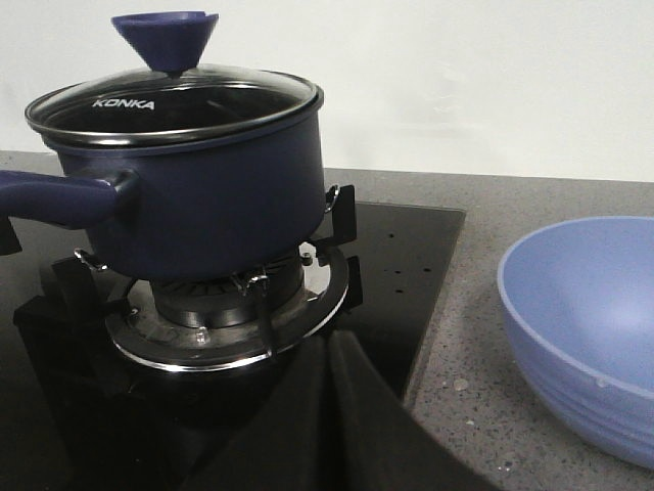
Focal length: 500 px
Operator: i need the depth for the spot at (371,389)
(Unit: cm) Number only.
Robot: 8.7
Operator: please estimate depth for the spot at (625,438)
(Unit: cm) Number only.
Robot: 20.0
Operator: Give the depth of the spot at (601,77) relative to the camera. (Unit: cm) Number only.
Robot: 48.7
